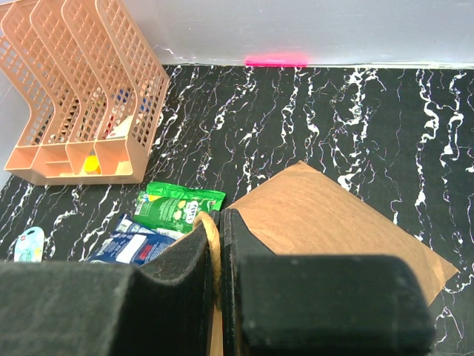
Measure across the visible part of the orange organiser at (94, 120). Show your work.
True size ≈ 35.6 cm
Edges: (20, 92), (165, 92)
Apparent size = 165 − 20 = 145 px
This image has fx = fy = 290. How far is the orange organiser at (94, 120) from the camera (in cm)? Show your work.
Distance = focal length × true size / apparent size = 290 × 35.6 / 145 = 71.2 cm
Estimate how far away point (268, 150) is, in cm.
61.6
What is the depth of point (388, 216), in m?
0.49
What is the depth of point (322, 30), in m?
0.62
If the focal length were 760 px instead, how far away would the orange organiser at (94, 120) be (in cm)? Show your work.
Distance = focal length × true size / apparent size = 760 × 35.6 / 145 = 186.6 cm
